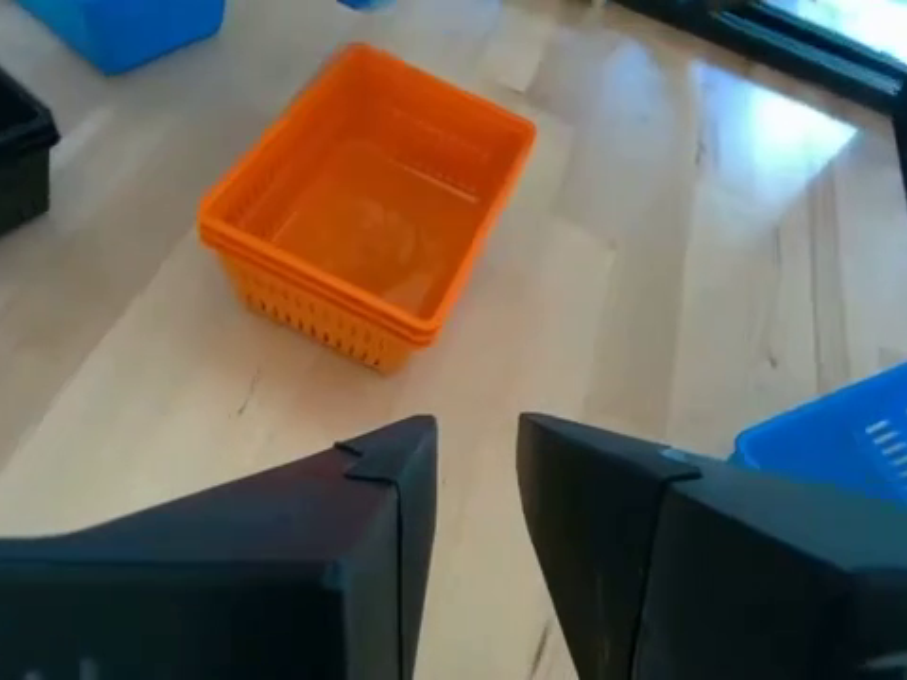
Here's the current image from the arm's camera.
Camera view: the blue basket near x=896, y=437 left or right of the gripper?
Right.
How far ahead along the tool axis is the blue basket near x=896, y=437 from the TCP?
21.1cm.
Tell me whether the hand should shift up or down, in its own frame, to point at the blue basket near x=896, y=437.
Down.
